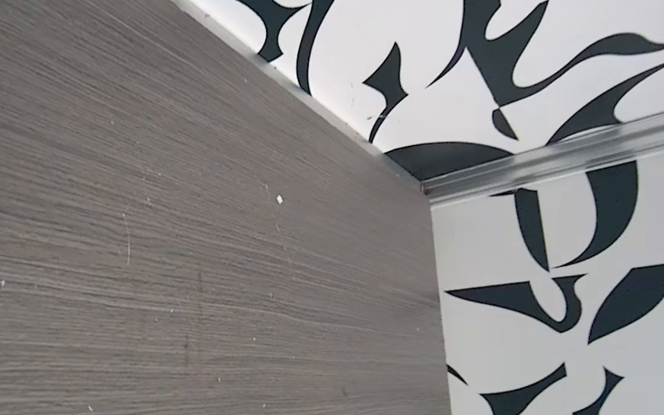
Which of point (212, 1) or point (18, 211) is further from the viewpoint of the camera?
point (212, 1)

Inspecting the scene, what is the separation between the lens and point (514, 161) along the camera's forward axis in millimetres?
809

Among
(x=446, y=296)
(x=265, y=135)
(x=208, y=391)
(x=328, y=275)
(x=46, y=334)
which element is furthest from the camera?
(x=446, y=296)

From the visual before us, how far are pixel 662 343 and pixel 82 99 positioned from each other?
702mm

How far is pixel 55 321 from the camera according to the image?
231 mm

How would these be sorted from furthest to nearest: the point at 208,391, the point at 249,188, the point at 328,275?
the point at 328,275 > the point at 249,188 > the point at 208,391

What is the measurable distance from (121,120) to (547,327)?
2.104ft

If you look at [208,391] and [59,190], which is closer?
[59,190]

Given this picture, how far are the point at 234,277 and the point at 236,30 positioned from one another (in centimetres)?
21.3

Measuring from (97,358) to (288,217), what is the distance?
233 millimetres

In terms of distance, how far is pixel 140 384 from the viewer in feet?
0.887

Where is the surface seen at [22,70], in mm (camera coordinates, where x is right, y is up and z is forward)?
(-163, 70, 248)

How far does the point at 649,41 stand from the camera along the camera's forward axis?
606 mm

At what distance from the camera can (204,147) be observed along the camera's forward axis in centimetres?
37.1

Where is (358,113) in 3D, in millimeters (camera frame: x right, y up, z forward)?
(22, 99, 636)

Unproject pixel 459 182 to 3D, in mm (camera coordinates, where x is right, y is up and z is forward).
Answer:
(173, 29, 836)

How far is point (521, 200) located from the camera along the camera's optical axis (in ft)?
2.677

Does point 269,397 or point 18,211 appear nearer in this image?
point 18,211

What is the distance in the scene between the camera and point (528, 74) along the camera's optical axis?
0.627 meters

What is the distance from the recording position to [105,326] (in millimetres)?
258

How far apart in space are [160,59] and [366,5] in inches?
8.10

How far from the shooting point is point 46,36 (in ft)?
0.880

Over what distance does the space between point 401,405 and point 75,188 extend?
0.444 m
